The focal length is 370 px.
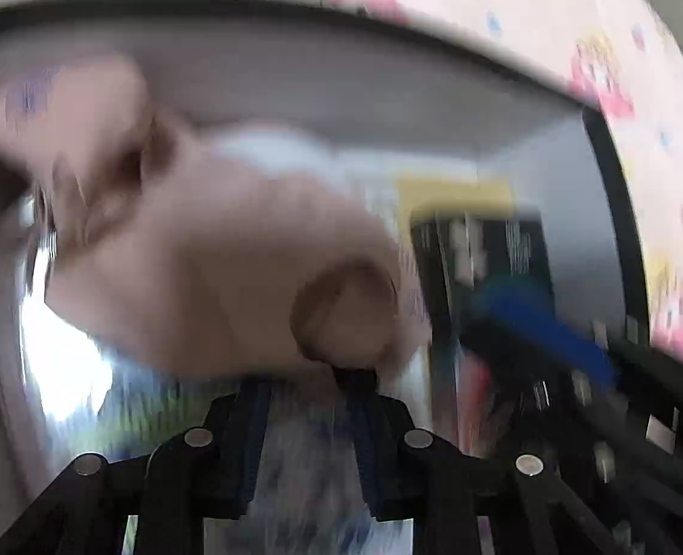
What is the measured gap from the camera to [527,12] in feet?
0.70

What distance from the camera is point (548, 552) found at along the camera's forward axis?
4.5cm

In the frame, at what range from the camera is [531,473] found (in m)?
0.07

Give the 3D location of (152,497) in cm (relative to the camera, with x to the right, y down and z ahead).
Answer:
(-3.4, 4.1, 5.4)

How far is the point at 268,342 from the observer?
0.332ft

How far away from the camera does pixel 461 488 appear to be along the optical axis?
61 millimetres

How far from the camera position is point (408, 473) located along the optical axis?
71 millimetres

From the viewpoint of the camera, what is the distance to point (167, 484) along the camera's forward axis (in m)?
0.06

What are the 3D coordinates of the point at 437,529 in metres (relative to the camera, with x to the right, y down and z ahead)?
(0.018, 0.043, 0.052)

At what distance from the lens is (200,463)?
67 mm

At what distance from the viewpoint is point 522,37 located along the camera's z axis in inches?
8.47
